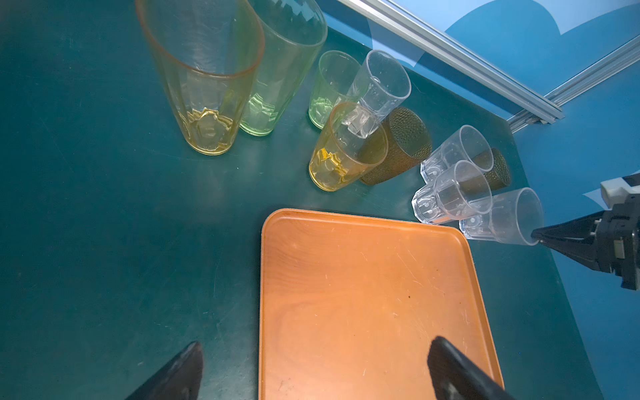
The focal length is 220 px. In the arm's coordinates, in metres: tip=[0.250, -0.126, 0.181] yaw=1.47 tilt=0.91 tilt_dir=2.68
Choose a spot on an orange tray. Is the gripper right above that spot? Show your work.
Orange tray: pixel (370, 285)
Where the gripper would land: (248, 328)
Error right in the image: about 0.160 m
Error up in the image: about 0.045 m
Image right, in the arm's axes = (cos(yaw), sin(yaw)) = (cos(1.47), sin(1.47)) = (0.101, 0.995)
Image up, in the arm's axes = (-sin(yaw), cos(yaw)) = (-0.995, 0.101)
Move = error right * image right + error up * image up = 0.160 * (0.101, 0.995) + 0.045 * (-0.995, 0.101) = (-0.029, 0.164) m
New position = tip + move = (0.250, -0.126) + (-0.029, 0.164) = (0.221, 0.038) m
Distance to move = sqrt((-0.029)^2 + 0.164^2) = 0.167 m
Lined up (within 0.02 m)? 0.167 >= 0.02, so no
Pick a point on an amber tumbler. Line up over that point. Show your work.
Amber tumbler: pixel (201, 75)
Where the gripper would land: (248, 328)
Error right in the image: about -0.068 m
Error up in the image: about 0.160 m
Image right, in the arm's axes = (cos(yaw), sin(yaw)) = (cos(1.47), sin(1.47)) = (0.101, 0.995)
Image up, in the arm's axes = (-sin(yaw), cos(yaw)) = (-0.995, 0.101)
Move = error right * image right + error up * image up = -0.068 * (0.101, 0.995) + 0.160 * (-0.995, 0.101) = (-0.166, -0.051) m
New position = tip + move = (0.250, -0.126) + (-0.166, -0.051) = (0.084, -0.177) m
Distance to move = sqrt((-0.166)^2 + (-0.051)^2) = 0.174 m
Already lined up (within 0.02 m)? 0.174 >= 0.02, so no
